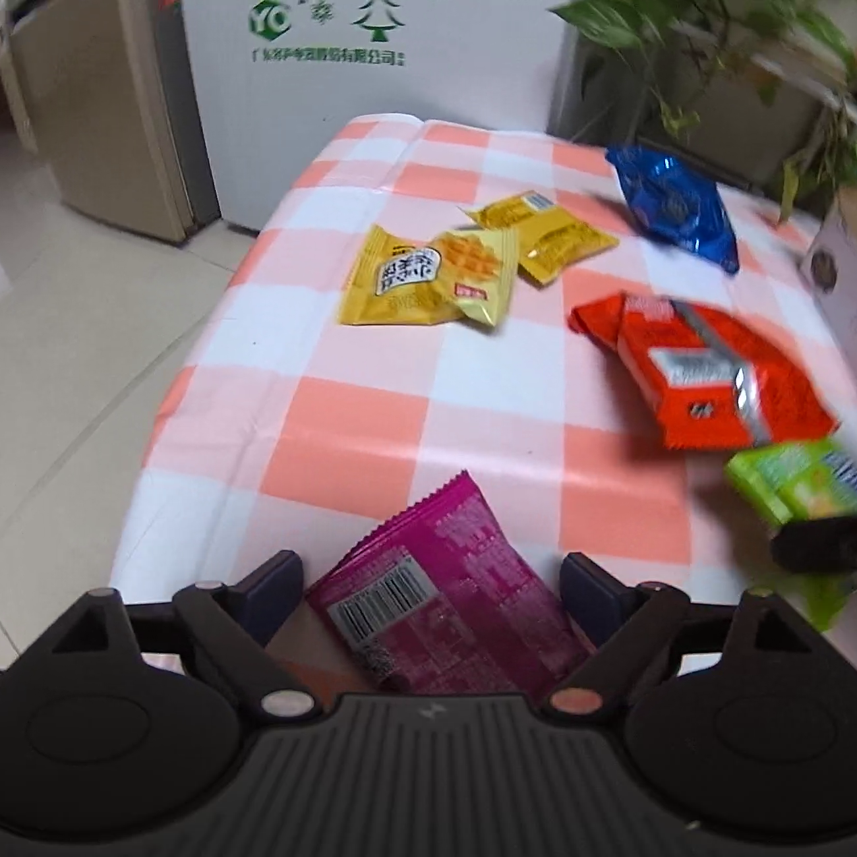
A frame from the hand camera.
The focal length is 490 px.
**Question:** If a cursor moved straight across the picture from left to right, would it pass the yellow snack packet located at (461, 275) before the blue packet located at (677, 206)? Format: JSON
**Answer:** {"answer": "yes"}

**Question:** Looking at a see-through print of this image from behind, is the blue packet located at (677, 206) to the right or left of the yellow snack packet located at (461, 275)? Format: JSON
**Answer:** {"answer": "left"}

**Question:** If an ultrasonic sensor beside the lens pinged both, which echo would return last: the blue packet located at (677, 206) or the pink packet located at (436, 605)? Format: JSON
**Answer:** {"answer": "the blue packet"}

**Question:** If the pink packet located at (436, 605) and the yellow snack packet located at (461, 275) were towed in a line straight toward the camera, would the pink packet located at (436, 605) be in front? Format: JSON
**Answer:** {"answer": "yes"}

